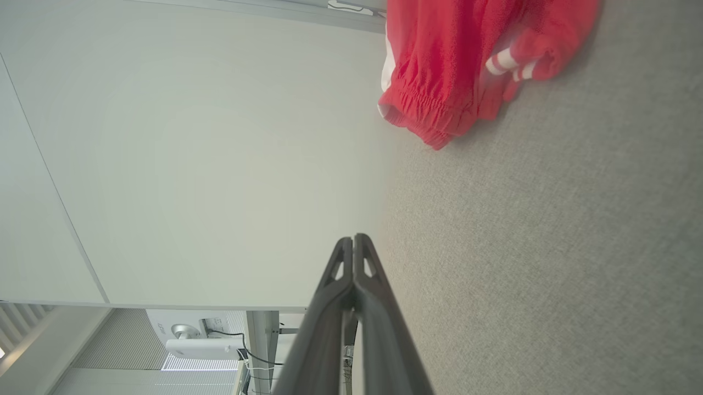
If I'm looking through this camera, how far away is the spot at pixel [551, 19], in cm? ~13.6cm.
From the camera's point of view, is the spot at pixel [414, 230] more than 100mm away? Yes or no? Yes.
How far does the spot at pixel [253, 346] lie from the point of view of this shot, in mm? ~1074mm.
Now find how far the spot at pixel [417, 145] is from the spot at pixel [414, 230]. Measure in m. ~0.099m.
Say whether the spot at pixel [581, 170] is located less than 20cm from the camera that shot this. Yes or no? Yes.
